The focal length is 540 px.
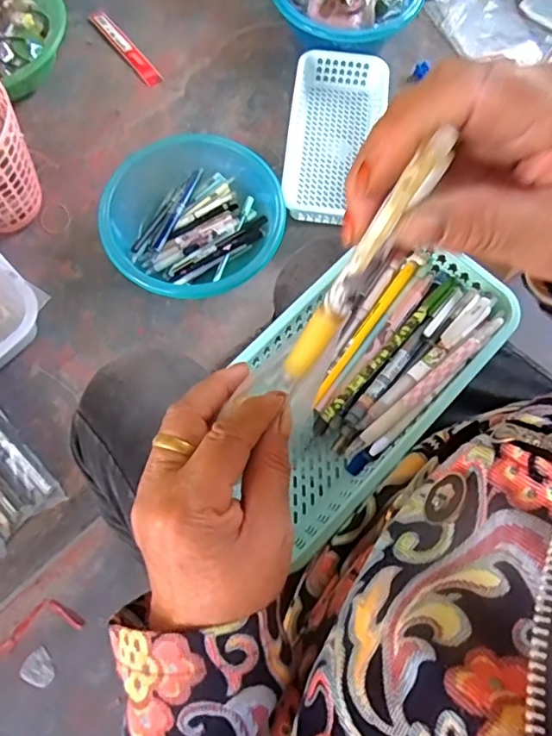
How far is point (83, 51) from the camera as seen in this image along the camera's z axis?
0.85m

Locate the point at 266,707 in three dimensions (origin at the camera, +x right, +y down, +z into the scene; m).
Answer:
(-0.004, 0.145, 0.231)

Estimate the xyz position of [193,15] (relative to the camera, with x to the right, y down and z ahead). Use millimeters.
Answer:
(-135, -580, 888)

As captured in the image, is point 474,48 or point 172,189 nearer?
point 172,189

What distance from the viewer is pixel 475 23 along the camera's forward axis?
86.6 cm

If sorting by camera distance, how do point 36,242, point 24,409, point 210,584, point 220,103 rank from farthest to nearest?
point 220,103, point 36,242, point 24,409, point 210,584

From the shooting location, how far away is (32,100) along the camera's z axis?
0.81 m

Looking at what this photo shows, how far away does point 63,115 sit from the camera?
806mm

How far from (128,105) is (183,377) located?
0.56 metres

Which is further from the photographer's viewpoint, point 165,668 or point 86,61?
point 86,61

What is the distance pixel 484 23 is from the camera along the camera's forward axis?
86.3 centimetres

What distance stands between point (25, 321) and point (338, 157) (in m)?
0.49

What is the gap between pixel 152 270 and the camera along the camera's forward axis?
0.70 meters

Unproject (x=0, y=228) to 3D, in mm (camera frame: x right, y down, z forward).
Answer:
(-366, -185, 718)

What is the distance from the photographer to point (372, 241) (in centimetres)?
18.0

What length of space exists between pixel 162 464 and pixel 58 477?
466 millimetres

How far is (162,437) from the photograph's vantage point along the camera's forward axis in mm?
244

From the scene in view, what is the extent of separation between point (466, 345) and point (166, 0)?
0.85m

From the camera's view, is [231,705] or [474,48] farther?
[474,48]

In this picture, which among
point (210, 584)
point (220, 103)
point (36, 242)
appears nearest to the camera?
point (210, 584)

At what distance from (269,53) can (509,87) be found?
81.0 centimetres

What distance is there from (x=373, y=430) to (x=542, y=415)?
15.8cm

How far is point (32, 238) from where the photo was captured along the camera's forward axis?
0.74 metres
